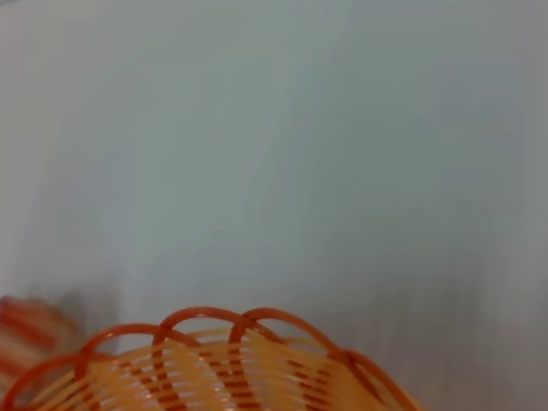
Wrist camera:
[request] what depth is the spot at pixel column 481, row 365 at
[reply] About 0.233 metres.
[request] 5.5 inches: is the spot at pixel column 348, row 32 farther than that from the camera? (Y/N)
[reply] Y.
